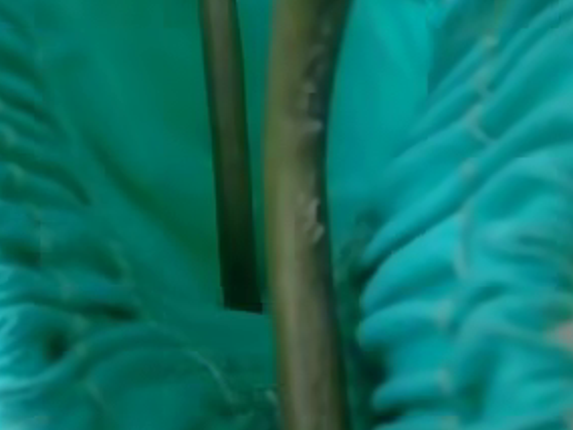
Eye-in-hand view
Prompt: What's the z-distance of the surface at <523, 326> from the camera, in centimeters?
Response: Roughly 7.5 centimetres.

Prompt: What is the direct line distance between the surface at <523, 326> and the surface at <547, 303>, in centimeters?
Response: That's roughly 0.3 centimetres.

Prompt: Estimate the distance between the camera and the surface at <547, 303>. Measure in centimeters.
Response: About 7.4 centimetres.

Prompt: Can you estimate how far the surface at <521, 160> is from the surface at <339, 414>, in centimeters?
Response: ~2.9 centimetres

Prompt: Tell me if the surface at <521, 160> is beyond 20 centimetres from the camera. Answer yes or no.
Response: No.

